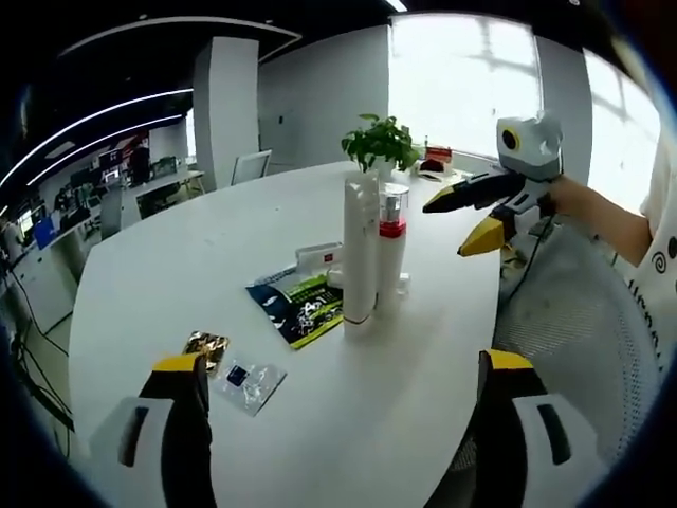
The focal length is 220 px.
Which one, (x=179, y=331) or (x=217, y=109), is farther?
(x=217, y=109)

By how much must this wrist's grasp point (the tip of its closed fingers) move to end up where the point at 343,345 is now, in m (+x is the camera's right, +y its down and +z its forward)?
(0.002, 0.057, 0.123)

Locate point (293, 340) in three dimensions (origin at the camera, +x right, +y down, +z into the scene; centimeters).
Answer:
(-6.0, 10.4, 25.1)

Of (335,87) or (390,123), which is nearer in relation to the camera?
(390,123)

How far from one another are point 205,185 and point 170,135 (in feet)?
10.543

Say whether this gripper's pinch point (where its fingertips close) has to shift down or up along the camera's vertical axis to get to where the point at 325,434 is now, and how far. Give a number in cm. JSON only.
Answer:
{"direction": "down", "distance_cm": 11.3}

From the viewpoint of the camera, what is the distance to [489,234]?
16.6cm

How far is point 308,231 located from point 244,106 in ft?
9.301

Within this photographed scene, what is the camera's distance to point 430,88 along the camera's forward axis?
5.961 ft

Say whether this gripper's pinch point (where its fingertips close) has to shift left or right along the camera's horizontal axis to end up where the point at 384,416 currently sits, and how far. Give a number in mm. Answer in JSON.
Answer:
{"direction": "right", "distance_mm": 42}

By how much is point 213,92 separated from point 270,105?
3.955ft

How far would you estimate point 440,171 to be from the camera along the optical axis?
4.600 feet

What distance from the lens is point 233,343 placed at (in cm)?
23.9

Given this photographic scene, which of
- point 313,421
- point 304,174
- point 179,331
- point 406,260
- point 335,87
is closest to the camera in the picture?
point 313,421

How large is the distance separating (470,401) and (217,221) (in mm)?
709

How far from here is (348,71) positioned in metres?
2.127

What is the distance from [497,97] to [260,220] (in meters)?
2.530

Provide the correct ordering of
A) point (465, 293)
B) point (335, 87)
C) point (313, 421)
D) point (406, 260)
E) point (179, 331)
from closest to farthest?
point (313, 421) < point (179, 331) < point (465, 293) < point (406, 260) < point (335, 87)

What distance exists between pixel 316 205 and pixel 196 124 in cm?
281.1

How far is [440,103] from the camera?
1.848m

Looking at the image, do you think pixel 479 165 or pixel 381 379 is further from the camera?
pixel 479 165

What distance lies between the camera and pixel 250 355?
0.227m

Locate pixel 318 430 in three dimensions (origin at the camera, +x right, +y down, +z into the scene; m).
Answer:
(-0.022, 0.162, 0.157)

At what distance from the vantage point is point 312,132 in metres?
2.778

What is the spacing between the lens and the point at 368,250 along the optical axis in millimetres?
198

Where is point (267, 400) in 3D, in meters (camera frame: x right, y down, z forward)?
(-0.077, 0.148, 0.180)

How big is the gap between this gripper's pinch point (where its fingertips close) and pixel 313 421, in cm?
11.6
